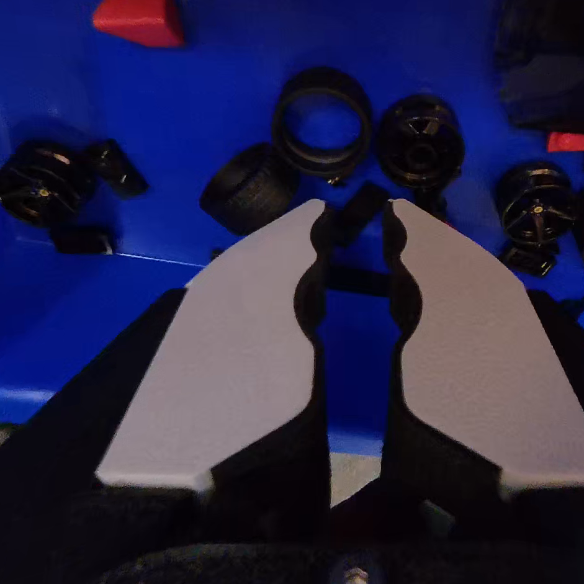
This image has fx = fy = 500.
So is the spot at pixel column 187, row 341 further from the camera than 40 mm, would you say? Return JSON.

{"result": true}

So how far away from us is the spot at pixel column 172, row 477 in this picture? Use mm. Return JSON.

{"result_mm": 69}

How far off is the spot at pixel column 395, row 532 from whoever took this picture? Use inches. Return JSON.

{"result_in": 4.7}

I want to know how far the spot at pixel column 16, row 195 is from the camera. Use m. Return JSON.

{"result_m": 0.140}

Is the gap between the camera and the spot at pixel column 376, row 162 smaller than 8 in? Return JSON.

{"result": true}

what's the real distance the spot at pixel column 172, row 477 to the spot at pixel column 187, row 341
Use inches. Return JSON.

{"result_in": 0.9}

